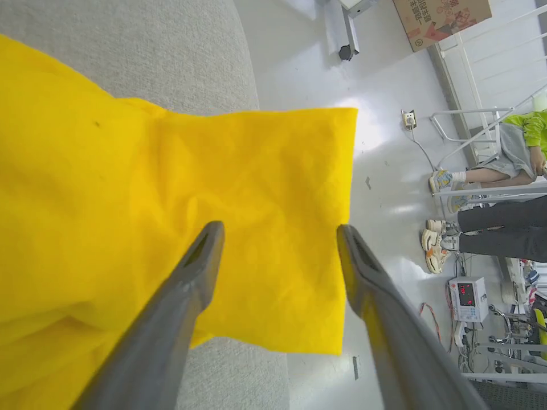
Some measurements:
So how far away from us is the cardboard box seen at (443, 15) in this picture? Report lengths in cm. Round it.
186 cm

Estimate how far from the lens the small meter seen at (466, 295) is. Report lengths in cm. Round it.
166 cm

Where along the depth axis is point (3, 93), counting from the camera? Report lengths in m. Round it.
0.08 m

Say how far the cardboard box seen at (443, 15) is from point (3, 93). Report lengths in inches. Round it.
98 in

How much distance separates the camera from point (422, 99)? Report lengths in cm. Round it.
197 cm

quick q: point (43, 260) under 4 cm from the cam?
no

